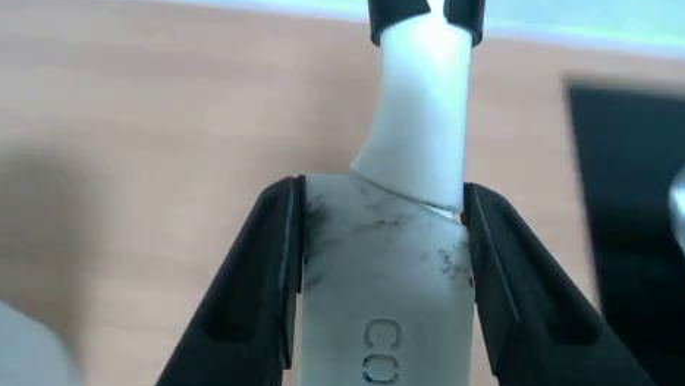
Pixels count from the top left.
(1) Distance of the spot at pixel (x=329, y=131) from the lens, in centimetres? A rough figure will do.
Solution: Around 48 centimetres.
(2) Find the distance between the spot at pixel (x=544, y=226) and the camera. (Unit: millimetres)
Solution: 418 millimetres, roughly.
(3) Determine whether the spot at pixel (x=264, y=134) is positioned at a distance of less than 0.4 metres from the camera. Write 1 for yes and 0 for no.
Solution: 0
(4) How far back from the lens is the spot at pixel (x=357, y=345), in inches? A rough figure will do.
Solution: The spot at pixel (x=357, y=345) sits about 5 inches away.
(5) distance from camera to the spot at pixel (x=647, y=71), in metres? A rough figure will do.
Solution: Somewhere near 0.56 metres.
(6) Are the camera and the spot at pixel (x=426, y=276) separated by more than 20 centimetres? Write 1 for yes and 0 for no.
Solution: 0
